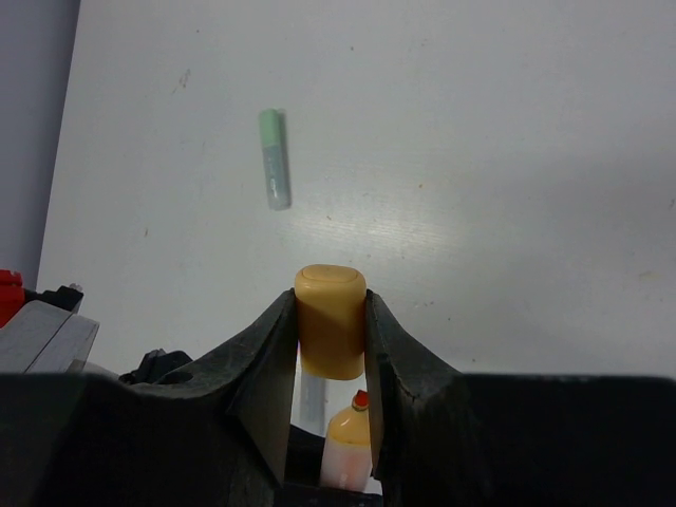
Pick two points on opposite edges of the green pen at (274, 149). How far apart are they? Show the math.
True span ≈ 11.9 cm
Edges: (271, 109), (279, 210)
Span in pixels = √((279 - 271)² + (210 - 109)²) = 101 px
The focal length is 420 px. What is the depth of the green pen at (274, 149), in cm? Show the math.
Depth = focal length · true span / span in pixels = 420 · 11.9 / 101 = 49.5 cm
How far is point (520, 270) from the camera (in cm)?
38.7
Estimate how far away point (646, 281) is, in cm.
34.9
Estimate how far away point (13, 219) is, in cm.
63.9
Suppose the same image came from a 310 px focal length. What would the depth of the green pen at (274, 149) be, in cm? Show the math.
Depth = focal length · true span / span in pixels = 310 · 11.9 / 101 = 36.5 cm
